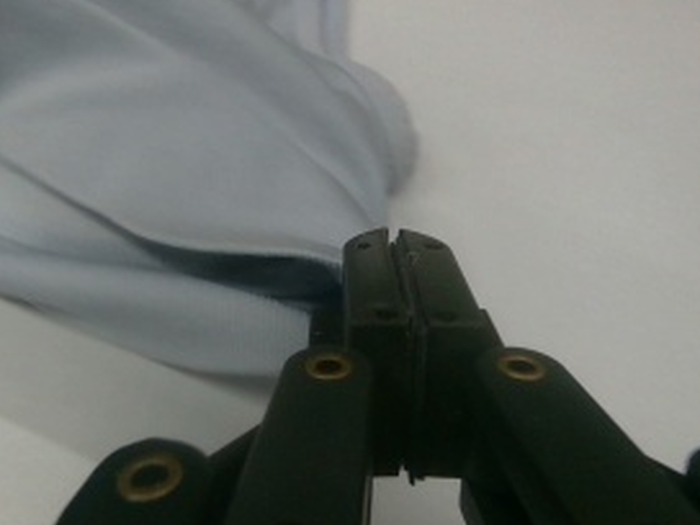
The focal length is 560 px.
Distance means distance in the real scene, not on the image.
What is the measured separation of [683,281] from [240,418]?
0.175 metres

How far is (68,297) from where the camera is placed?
0.540ft

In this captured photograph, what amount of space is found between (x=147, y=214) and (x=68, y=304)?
3.7 centimetres

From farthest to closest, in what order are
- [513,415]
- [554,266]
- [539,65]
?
[539,65]
[554,266]
[513,415]

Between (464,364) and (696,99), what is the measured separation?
0.931 feet

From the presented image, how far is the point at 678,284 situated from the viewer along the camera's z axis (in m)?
0.218

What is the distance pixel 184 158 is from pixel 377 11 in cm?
17.2

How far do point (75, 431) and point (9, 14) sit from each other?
0.128 metres

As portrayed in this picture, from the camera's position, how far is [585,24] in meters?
0.316

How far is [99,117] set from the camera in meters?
0.172

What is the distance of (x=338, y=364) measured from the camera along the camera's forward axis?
2.91 inches

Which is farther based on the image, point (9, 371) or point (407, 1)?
point (407, 1)

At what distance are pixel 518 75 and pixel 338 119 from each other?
0.144 meters

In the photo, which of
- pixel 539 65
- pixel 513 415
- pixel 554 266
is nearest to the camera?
pixel 513 415

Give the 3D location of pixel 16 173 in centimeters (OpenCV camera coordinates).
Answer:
(-10.7, -2.9, 17.6)

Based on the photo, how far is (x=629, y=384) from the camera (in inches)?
7.51

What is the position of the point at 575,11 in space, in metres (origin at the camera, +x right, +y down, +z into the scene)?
(0.130, -0.145, 0.322)

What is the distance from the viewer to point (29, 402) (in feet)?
0.520

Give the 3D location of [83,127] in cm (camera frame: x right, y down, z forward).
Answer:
(-8.4, -4.2, 17.2)

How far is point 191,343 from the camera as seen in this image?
167 mm

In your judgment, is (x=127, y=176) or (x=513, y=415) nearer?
(x=513, y=415)

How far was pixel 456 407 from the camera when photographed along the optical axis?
0.261 feet

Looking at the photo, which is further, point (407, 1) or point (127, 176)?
point (407, 1)
